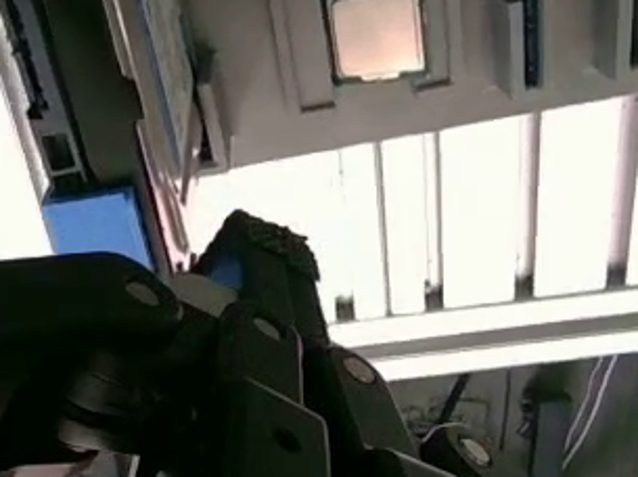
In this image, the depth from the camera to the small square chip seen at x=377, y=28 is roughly 307 millimeters.
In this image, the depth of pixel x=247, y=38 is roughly 311 millimeters.
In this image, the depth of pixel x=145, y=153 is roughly 176 millimeters.
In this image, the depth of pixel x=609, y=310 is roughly 393 millimeters.
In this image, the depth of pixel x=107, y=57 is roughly 166 millimeters.
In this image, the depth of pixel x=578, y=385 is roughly 1478 millimeters.
